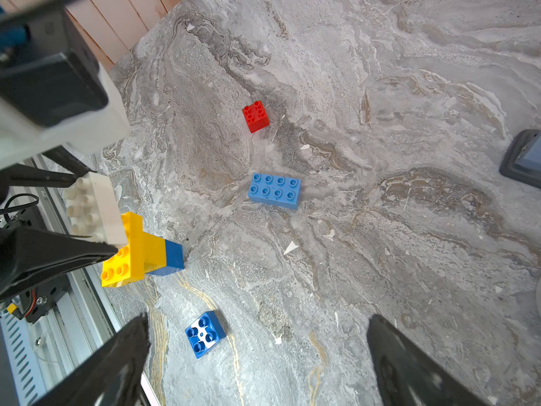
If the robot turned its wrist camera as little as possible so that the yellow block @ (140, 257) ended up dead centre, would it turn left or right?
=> left
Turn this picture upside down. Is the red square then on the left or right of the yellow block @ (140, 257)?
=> left
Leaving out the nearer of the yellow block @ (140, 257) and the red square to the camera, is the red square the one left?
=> yes
